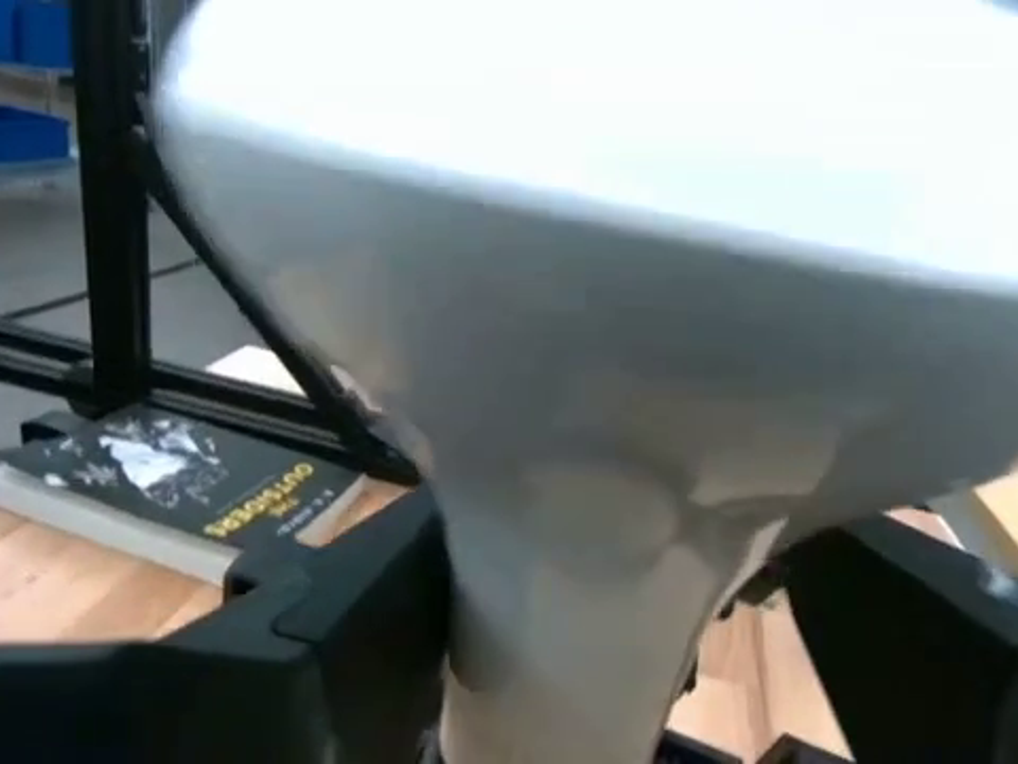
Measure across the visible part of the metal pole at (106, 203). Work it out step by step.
Physical size ≈ 4.3 cm
Edges: (83, 205), (144, 202)
Size in the image = √((144 - 83)² + (205 - 202)²) = 61 px
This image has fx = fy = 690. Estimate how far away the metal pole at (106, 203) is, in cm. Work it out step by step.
Distance from the camera = focal length · physical size / size in the image = 690 · 4.3 / 61 = 48.6 cm
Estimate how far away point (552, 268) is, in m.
0.048
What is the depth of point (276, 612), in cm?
6.2
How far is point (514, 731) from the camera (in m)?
0.092
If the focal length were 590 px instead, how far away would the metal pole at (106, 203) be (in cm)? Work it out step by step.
Distance from the camera = focal length · physical size / size in the image = 590 · 4.3 / 61 = 41.6 cm
